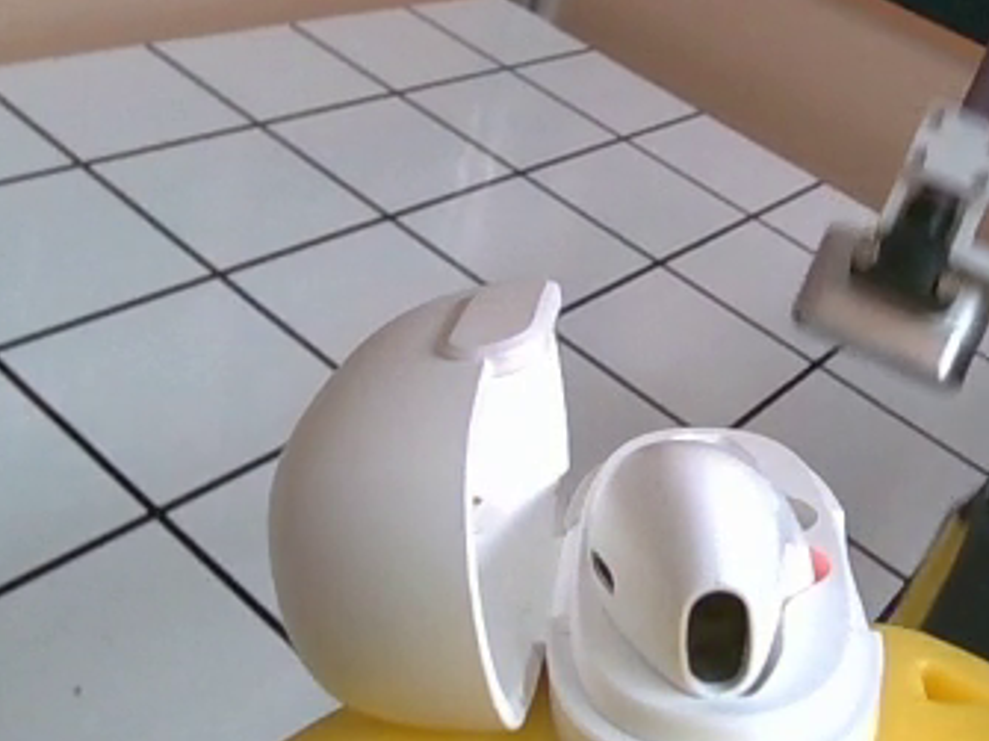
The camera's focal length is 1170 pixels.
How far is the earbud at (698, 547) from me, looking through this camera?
2.6 inches
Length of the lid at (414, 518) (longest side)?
1.1 inches
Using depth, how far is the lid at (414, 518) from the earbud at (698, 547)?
0.6 inches
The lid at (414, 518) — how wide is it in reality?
0.7 inches
